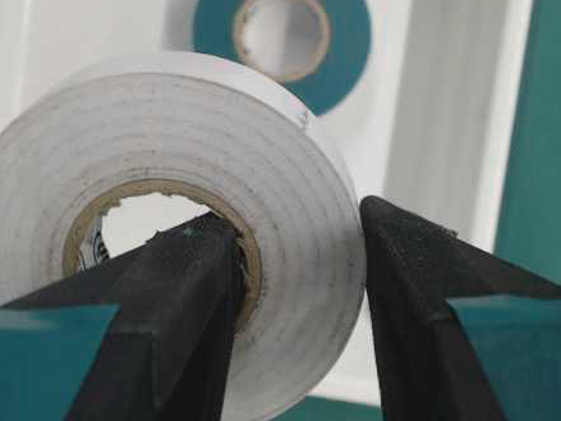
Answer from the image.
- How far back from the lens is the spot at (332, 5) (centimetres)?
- 31.4cm
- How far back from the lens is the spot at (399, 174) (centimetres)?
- 33.9cm
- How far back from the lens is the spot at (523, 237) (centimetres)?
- 33.9cm
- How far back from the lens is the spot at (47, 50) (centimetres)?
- 34.1cm
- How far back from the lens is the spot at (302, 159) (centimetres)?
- 13.5cm
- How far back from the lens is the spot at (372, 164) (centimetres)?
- 33.9cm
